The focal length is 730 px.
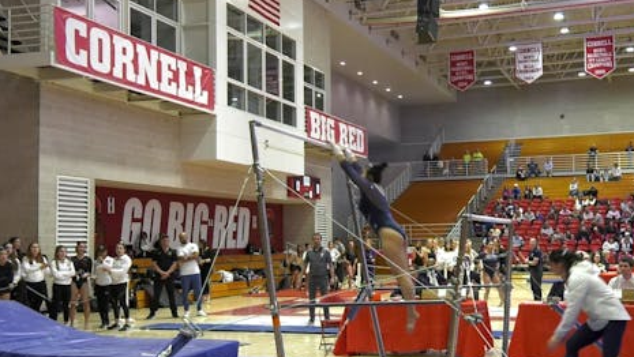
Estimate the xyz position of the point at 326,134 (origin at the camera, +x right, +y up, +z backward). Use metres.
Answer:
(0.29, 1.32, -21.70)

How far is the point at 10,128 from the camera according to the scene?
1300cm

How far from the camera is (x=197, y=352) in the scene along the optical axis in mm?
7408

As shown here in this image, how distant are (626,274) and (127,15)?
1070cm

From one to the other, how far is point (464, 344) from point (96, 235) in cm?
944

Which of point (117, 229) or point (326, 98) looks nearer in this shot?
point (117, 229)

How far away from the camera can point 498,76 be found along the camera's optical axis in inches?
1386

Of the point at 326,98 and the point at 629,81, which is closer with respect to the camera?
the point at 326,98

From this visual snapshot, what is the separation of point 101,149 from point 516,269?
14.8 m

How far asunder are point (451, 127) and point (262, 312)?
25.0 meters

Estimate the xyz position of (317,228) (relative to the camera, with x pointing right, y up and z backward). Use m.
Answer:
(0.00, -1.61, -23.49)

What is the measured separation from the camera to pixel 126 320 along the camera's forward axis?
12.3 meters

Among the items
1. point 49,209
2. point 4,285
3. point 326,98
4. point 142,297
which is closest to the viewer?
point 4,285

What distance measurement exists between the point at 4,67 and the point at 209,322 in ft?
18.3

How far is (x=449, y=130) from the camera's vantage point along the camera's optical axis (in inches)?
1491

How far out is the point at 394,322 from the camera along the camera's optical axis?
9.75m

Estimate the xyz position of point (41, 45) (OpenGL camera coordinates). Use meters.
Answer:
(-4.56, 2.20, -12.32)

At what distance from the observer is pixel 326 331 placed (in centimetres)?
1079

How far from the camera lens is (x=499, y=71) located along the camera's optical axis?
3480 cm

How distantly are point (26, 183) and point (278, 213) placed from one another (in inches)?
469

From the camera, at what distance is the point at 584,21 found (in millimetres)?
25551

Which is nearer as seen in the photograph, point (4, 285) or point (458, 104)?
point (4, 285)

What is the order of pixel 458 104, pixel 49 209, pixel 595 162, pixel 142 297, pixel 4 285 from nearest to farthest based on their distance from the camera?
1. pixel 4 285
2. pixel 49 209
3. pixel 142 297
4. pixel 595 162
5. pixel 458 104
